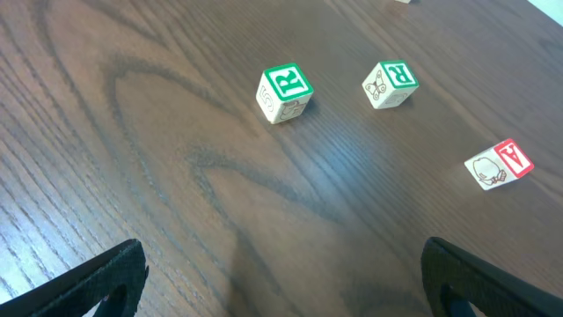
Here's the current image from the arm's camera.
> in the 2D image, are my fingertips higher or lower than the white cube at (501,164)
lower
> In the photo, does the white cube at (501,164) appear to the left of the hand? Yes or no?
no
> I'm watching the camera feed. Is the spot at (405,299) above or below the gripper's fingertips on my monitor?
below
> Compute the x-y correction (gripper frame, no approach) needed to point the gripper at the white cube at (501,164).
right: 0.181m / down: 0.030m
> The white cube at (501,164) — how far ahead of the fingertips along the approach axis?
0.137m
